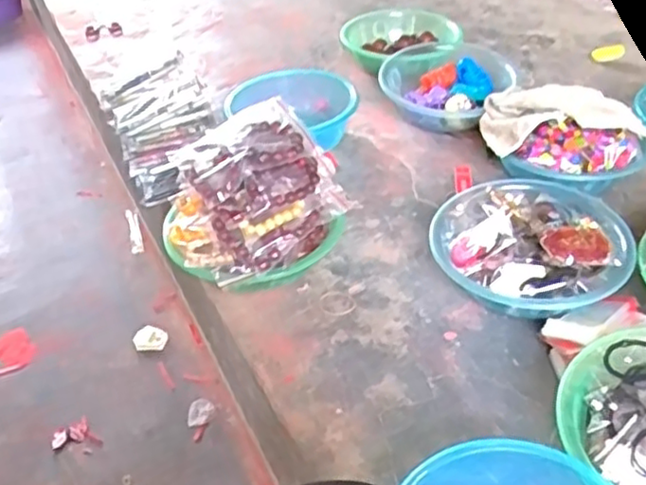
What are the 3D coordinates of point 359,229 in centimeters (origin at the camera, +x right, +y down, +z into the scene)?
(5.2, -1.8, 94.6)

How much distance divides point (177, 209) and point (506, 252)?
1.380ft

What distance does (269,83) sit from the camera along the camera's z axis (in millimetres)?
1142

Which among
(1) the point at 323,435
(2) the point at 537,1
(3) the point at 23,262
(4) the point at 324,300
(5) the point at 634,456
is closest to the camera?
(5) the point at 634,456

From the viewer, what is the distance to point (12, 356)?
41.32 inches

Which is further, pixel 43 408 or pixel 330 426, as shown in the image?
pixel 43 408

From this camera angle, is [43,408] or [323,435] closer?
[323,435]

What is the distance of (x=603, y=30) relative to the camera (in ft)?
4.686

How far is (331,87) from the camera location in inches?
47.04

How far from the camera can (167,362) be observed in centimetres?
103.4

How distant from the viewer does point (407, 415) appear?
2.367 ft

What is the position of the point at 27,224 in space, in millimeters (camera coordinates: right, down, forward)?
(-581, -35, 1309)

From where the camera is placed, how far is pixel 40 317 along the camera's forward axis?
1.103 m

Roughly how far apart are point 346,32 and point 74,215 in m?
0.652

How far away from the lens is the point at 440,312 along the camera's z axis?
2.720 ft

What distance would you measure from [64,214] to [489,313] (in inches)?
35.23

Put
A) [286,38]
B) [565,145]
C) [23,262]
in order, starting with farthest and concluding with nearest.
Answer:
[286,38], [23,262], [565,145]

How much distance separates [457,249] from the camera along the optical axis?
829mm

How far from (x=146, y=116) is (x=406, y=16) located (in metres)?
0.588

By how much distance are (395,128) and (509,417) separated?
0.588 m

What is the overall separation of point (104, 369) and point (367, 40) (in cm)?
80.1

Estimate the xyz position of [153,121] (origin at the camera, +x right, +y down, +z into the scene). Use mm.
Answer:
(-273, -195, 1073)

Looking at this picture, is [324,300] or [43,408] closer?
[324,300]
